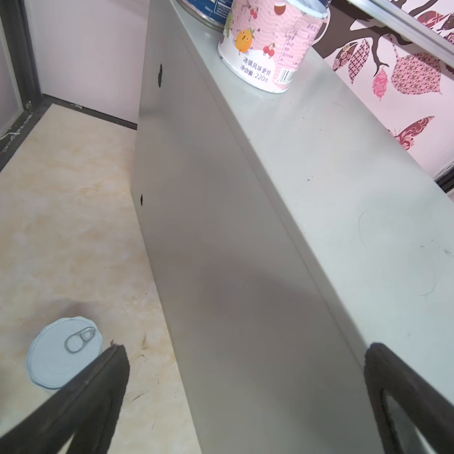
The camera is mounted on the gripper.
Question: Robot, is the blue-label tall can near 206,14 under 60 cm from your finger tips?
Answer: Yes.

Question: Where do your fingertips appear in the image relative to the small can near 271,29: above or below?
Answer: Below.

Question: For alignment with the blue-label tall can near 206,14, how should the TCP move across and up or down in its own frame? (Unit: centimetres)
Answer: 3.3 cm left and 14.0 cm up.

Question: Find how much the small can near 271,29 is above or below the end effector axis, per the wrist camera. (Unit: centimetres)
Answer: 11.9 cm up.

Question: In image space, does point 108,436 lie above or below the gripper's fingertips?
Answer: Below.

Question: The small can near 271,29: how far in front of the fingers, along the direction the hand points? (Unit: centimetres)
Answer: 16.5 cm.

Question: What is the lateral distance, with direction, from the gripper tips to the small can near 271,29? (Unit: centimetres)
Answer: 2.3 cm right.

